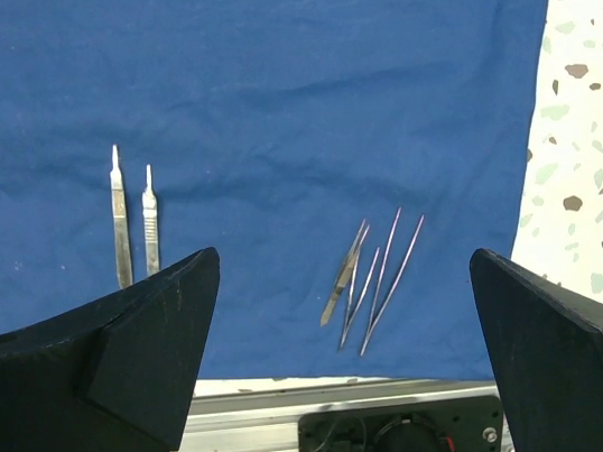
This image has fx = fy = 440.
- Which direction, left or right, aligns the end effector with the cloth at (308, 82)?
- That's left.
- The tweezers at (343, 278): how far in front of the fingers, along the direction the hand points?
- 10.9cm from the fingertips.
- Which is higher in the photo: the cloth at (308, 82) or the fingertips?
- In the photo, the cloth at (308, 82) appears higher than the fingertips.
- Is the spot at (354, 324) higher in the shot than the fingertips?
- No.
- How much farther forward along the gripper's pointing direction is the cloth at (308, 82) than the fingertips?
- 19.7cm more.
